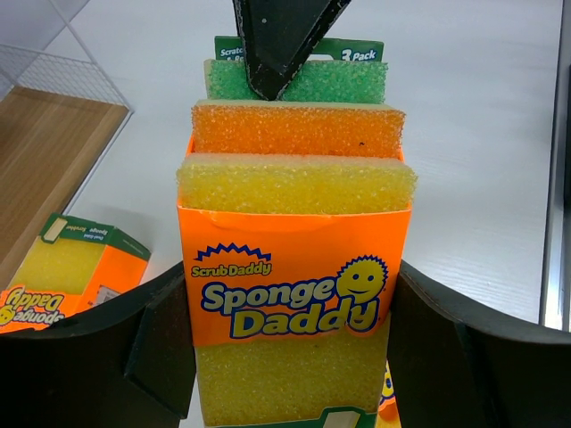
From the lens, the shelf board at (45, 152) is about 42 cm away.
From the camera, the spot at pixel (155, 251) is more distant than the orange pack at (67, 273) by 7 cm.
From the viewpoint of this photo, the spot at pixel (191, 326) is 12 cm away.
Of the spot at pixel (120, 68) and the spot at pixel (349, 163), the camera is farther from the spot at pixel (120, 68).
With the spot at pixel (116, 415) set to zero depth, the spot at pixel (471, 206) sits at 26 cm.
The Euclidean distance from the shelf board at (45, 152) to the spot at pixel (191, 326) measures 42 cm.
